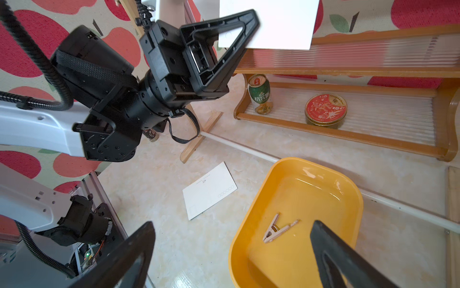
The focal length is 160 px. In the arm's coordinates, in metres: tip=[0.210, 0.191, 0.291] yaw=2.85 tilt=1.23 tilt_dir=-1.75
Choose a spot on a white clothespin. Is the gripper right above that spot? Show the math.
White clothespin: at (273, 232)
Where the gripper would land: (279, 278)
Error right in the image ~ 0.004 m
Error up in the image ~ 0.067 m
Image right, in the arm's axes = (cos(yaw), sin(yaw)) = (cos(2.85), sin(2.85)) = (-0.958, 0.287)
Image up, in the arm's axes = (-sin(yaw), cos(yaw)) = (-0.287, -0.958)
Move = error right * image right + error up * image up = 0.004 * (-0.958, 0.287) + 0.067 * (-0.287, -0.958) = (-0.023, -0.063) m
Goal = tip + move = (0.210, 0.191) + (-0.023, -0.063) = (0.187, 0.128) m
Distance to move = sqrt((-0.023)**2 + (-0.063)**2) = 0.067 m
Lined up (within 0.02 m)? 0.067 >= 0.02, so no
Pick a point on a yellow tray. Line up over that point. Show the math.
Yellow tray: at (304, 191)
Where the gripper would land: (279, 278)
Error right in the image ~ 0.083 m
Error up in the image ~ 0.141 m
Image right, in the arm's axes = (cos(yaw), sin(yaw)) = (cos(2.85), sin(2.85)) = (-0.958, 0.287)
Image up, in the arm's axes = (-sin(yaw), cos(yaw)) = (-0.287, -0.958)
Move = error right * image right + error up * image up = 0.083 * (-0.958, 0.287) + 0.141 * (-0.287, -0.958) = (-0.120, -0.111) m
Goal = tip + move = (0.210, 0.191) + (-0.120, -0.111) = (0.090, 0.080) m
Distance to move = sqrt((-0.120)**2 + (-0.111)**2) = 0.163 m
Lined up before the move (within 0.02 m)? 0.163 >= 0.02, so no
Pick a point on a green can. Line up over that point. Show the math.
Green can: at (259, 84)
Where the gripper would land: (279, 278)
Error right in the image ~ 0.032 m, after correcting for the viewing angle (in raw pixels, the point is left of the landing spot)
Error up in the image ~ 0.393 m
Image right, in the arm's axes = (cos(yaw), sin(yaw)) = (cos(2.85), sin(2.85)) = (-0.958, 0.287)
Image up, in the arm's axes = (-sin(yaw), cos(yaw)) = (-0.287, -0.958)
Move = error right * image right + error up * image up = 0.032 * (-0.958, 0.287) + 0.393 * (-0.287, -0.958) = (-0.143, -0.367) m
Goal = tip + move = (0.210, 0.191) + (-0.143, -0.367) = (0.067, -0.176) m
Distance to move = sqrt((-0.143)**2 + (-0.367)**2) = 0.394 m
Lined up before the move (within 0.02 m)? 0.394 >= 0.02, so no
